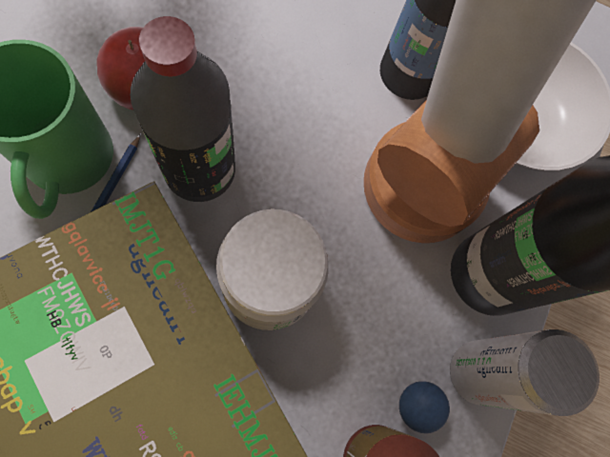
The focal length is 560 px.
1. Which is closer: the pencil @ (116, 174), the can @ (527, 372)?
can
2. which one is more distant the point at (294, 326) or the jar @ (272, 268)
point at (294, 326)
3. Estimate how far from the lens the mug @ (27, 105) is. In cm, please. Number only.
46.1
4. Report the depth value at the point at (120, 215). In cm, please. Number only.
42.8
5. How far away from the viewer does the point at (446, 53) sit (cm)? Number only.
31.6
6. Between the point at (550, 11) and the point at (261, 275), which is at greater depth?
point at (261, 275)
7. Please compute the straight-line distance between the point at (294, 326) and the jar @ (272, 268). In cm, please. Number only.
10.8
